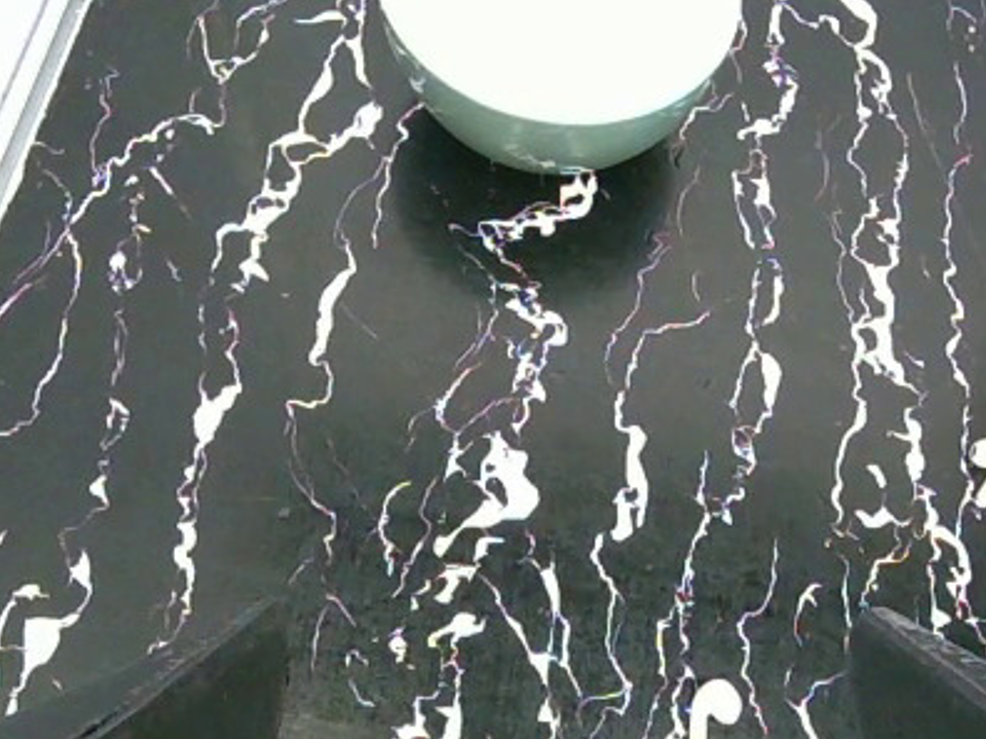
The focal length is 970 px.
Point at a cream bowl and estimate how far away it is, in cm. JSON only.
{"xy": [561, 21], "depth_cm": 45.1}
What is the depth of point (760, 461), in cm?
42.7
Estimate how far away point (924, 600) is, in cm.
41.5
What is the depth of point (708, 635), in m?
0.398
